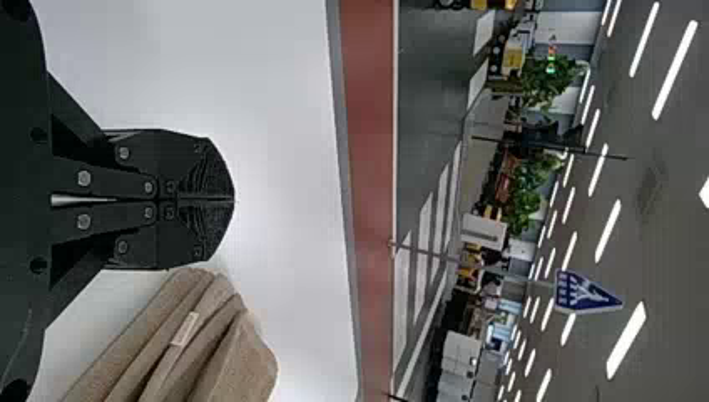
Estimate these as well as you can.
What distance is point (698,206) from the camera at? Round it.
357 centimetres from the camera.
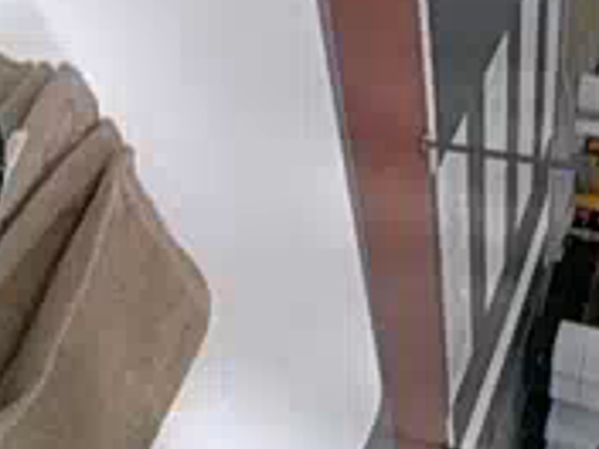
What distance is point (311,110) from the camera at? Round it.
60 centimetres from the camera.
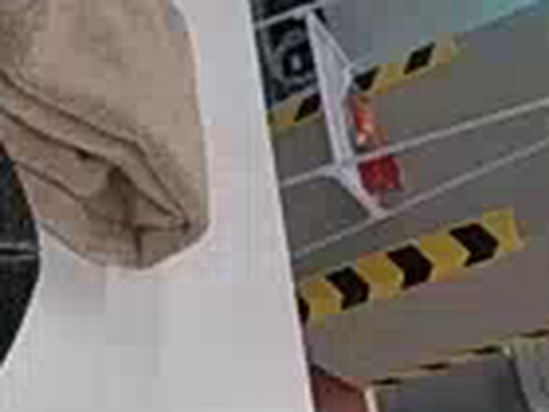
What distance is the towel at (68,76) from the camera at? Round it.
34 centimetres from the camera.
